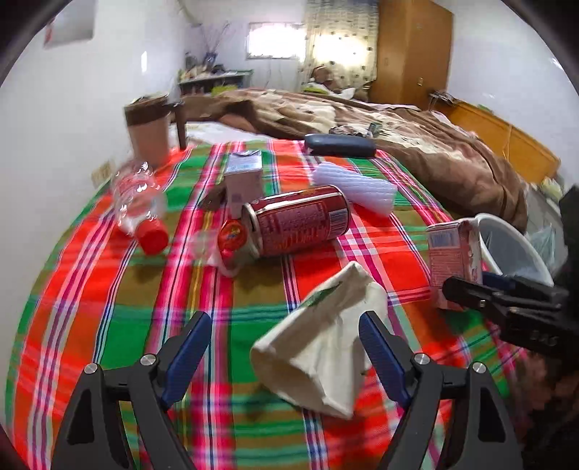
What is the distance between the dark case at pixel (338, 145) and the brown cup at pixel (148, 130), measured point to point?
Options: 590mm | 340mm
340mm
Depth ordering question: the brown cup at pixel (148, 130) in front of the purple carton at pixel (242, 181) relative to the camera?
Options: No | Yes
No
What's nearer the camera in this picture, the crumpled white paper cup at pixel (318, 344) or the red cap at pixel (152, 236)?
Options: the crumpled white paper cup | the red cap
the crumpled white paper cup
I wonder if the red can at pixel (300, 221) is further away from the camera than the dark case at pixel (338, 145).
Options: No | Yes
No
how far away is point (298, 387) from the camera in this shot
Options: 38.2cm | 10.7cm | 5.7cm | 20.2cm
10.7cm
